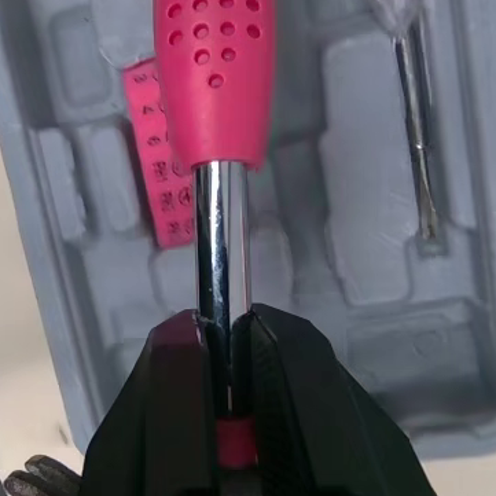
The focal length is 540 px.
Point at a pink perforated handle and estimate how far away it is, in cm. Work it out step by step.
Location: (215, 10)
Edges: (157, 57), (272, 57)
Apparent size = 272 − 157 = 115 px
True size ≈ 2.0 cm
Depth = focal length × true size / apparent size = 540 × 2.0 / 115 = 9.4 cm
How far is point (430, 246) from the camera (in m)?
0.127
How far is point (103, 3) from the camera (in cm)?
13.0
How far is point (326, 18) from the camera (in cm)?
12.5
